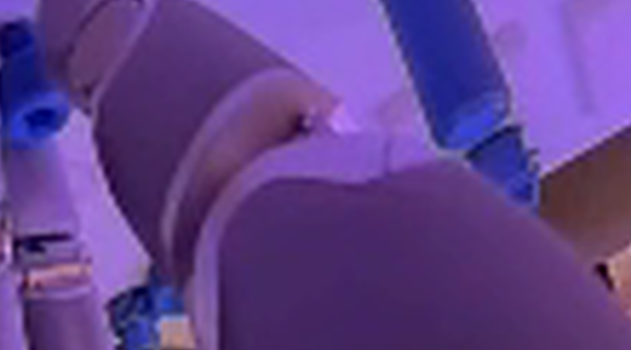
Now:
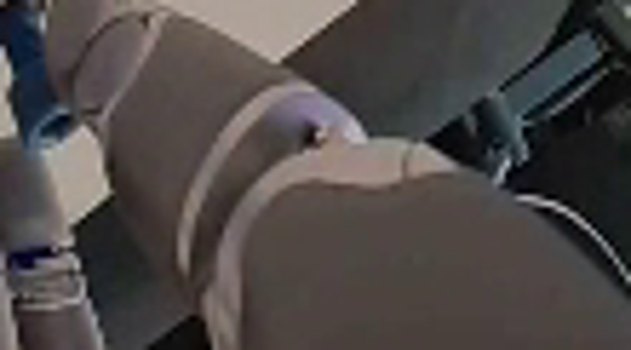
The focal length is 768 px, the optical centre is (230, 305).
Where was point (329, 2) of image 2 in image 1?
out of view
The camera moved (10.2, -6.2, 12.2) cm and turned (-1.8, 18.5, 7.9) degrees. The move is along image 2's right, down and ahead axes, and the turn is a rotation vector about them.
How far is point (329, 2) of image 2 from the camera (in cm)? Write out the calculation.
Match in image 1: out of view, so can't triangulate
Estimated depth ≈ 23.6 cm
